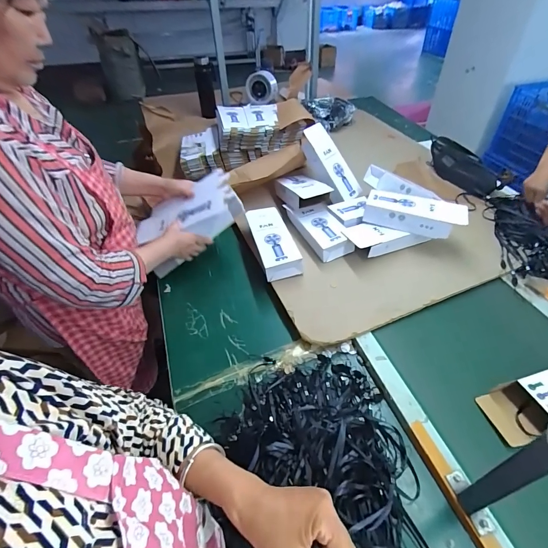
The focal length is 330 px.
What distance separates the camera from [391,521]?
50.0cm

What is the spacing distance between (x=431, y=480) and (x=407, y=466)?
0.040 m

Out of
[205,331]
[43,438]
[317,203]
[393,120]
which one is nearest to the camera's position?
[43,438]

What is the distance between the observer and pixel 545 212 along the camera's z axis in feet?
2.514

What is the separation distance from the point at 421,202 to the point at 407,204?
1.59 inches

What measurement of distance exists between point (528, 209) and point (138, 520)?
1.151 meters

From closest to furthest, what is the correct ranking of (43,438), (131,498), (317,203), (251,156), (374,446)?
(43,438), (131,498), (374,446), (317,203), (251,156)

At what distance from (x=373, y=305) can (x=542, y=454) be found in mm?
516

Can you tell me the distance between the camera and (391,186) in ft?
3.066

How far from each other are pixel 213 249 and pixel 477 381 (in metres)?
0.696

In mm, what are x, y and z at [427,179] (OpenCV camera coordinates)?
(573, -355, 1202)

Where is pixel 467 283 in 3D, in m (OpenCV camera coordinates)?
(0.484, 0.024, 0.803)

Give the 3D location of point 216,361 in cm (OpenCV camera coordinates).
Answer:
(-12.6, 19.2, 72.8)

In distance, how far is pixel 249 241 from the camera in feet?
2.934

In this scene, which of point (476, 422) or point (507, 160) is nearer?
point (476, 422)

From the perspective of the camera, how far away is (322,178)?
1.060 metres

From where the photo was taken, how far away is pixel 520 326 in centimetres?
72.9

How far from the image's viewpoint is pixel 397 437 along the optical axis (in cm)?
58.6

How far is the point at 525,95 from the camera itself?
1.897m

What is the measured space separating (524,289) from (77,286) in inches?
38.36

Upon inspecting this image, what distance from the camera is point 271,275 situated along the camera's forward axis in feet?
2.712

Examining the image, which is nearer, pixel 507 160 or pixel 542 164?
pixel 542 164

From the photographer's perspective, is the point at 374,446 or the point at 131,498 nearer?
the point at 131,498
